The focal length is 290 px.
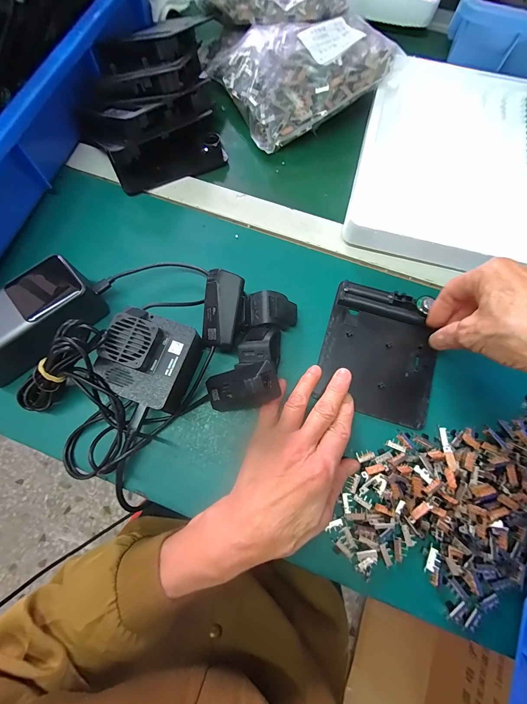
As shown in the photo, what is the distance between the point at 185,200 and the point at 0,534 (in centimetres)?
119.6

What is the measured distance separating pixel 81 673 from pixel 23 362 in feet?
0.843

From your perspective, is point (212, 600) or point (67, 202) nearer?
point (212, 600)

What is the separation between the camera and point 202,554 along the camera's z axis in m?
0.216

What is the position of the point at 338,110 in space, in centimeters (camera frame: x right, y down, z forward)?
(9.4, -30.2, 36.8)

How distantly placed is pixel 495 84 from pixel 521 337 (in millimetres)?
421

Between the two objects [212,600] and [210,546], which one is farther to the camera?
[212,600]

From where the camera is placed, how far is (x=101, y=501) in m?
0.948

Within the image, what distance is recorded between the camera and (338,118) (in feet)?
1.243

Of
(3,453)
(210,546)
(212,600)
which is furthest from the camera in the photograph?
(3,453)

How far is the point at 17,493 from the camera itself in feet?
3.143

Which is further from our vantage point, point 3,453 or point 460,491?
point 3,453

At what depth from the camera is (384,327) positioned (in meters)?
0.303

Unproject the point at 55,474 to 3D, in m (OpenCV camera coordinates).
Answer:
(-0.693, 0.406, 0.977)

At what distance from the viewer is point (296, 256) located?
33.5 centimetres

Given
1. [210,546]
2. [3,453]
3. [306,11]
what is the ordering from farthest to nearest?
[3,453] > [306,11] > [210,546]

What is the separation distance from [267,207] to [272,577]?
1.467 ft

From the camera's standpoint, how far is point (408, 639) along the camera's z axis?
0.842 m

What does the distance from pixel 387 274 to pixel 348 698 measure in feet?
3.743

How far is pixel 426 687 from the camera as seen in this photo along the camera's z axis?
80.9 centimetres

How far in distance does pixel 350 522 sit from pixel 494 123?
0.498 m

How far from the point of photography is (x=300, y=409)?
257 mm

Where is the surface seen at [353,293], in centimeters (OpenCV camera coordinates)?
(9.3, -6.0, 30.2)
